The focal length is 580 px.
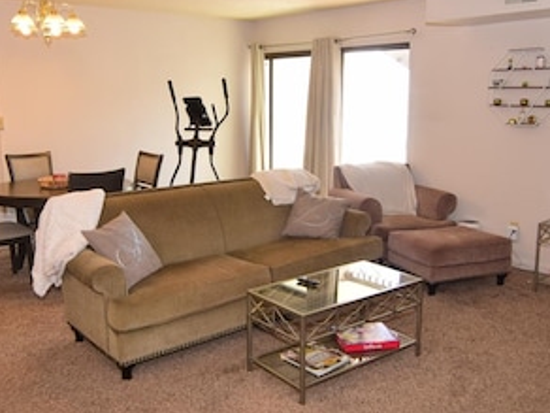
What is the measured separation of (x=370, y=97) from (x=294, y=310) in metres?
3.79

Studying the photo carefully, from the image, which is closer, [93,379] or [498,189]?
[93,379]

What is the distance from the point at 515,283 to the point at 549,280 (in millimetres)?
259

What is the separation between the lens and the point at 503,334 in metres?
3.62

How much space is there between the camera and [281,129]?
282 inches

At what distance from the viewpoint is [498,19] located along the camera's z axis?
4.72 meters

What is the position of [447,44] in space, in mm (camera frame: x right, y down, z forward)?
(1541, -1452, 5216)

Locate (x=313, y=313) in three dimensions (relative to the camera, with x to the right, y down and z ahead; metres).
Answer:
(0.18, 0.52, 2.80)

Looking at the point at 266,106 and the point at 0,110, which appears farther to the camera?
the point at 266,106

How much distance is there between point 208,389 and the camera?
2931mm

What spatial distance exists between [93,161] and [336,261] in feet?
11.0

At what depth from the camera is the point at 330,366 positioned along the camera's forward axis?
117 inches

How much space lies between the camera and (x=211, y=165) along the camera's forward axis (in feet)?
22.2

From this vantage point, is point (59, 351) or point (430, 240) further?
point (430, 240)

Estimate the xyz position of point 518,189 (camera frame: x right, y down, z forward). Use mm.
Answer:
(2056, -143, 4936)

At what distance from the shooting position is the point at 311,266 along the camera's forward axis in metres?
3.77

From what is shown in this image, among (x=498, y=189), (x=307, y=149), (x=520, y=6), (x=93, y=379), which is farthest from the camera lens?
(x=307, y=149)

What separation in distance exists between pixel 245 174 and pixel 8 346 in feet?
14.5

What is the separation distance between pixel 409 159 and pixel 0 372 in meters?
4.01

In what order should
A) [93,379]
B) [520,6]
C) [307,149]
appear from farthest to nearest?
[307,149] → [520,6] → [93,379]

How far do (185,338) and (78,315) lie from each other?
0.67 m

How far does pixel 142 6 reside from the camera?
5.89 m

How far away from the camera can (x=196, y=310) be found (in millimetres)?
3188
